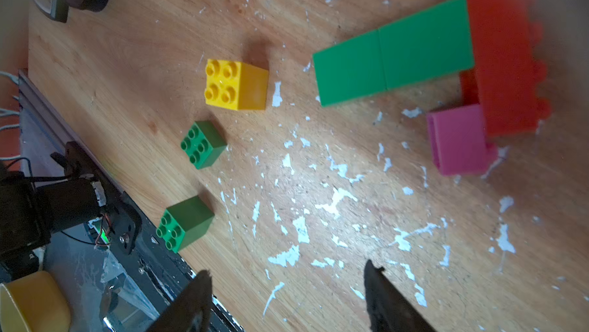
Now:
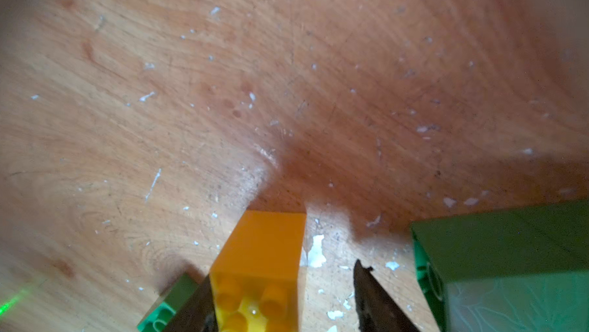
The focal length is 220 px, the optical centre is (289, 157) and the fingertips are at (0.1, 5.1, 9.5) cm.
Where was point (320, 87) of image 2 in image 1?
out of view
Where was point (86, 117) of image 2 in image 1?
[175, 27]
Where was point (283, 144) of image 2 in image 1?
[260, 25]
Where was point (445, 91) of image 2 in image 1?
out of view
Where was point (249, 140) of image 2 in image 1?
[245, 25]
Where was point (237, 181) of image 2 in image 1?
[238, 52]
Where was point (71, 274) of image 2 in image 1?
[155, 131]
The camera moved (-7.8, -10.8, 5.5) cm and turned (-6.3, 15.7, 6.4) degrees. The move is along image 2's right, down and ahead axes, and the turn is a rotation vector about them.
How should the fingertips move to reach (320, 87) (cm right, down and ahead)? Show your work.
Same point in image 1: out of view, so can't triangulate
Estimated depth ~ 8.8 cm
Right of the camera ~ 1.3 cm
Down from the camera ~ -2.6 cm
Offset = (right, down, depth) - fingertips = (1.3, -2.6, 8.8) - (0.1, 5.1, 9.5) = (1.2, -7.7, -0.7) cm
Would closing now pinch that exact spot? no
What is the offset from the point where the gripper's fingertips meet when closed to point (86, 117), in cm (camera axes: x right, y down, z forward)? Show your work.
Same point in image 1: (175, 27)
Lens distortion: small, but non-square pixels can throw off triangulation
Estimated depth ~ 11.2 cm
Right of the camera = (x - centre x) * depth / focal length = (86 - 289) * 11.2 / 220 = -10.3 cm
Down from the camera = (y - centre y) * depth / focal length = (117 - 157) * 11.2 / 220 = -2.0 cm
Offset = (right, down, depth) - fingertips = (-10.3, -2.0, 11.2) - (0.1, 5.1, 9.5) = (-10.4, -7.1, 1.7) cm
Would closing now pinch that exact spot? no
